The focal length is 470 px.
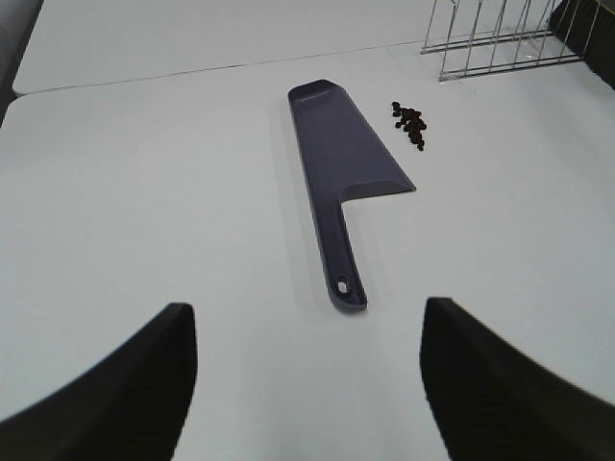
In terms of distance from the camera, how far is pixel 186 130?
0.574 m

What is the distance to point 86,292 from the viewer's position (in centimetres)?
42.3

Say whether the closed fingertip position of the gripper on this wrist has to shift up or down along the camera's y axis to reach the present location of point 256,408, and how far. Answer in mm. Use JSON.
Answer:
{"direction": "down", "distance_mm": 111}

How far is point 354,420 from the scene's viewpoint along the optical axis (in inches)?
13.15

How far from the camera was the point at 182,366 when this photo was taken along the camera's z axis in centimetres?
10.7

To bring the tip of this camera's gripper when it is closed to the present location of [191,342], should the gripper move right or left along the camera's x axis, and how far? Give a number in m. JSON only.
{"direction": "left", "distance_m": 0.027}

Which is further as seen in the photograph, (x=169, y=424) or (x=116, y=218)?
(x=116, y=218)

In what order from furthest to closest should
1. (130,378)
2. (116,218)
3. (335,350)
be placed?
(116,218)
(335,350)
(130,378)

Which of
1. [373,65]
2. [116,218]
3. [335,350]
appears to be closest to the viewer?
[335,350]

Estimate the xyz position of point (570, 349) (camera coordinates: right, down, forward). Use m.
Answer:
(0.203, 0.107, 0.367)

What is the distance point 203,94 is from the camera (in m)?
0.624

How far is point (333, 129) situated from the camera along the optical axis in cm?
56.1

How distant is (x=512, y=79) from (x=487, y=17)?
0.569ft

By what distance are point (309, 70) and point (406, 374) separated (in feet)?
1.447

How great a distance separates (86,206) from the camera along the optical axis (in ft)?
1.619

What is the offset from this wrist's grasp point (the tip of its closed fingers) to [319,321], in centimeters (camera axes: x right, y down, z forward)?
(1.1, 6.0, 27.0)

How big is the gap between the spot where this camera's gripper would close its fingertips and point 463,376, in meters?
0.041

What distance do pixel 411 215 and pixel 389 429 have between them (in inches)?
8.27

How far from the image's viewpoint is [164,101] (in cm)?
61.5

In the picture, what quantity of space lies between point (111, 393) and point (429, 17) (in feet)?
2.547

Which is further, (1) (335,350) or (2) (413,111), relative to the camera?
(2) (413,111)

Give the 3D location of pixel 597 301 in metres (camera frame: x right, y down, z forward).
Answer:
(0.242, 0.076, 0.397)

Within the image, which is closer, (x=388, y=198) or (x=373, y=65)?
(x=388, y=198)

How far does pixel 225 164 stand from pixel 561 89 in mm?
430

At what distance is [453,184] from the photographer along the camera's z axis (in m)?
0.497

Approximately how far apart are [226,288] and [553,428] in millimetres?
371

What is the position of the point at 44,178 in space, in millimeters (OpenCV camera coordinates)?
(-286, -35, 525)
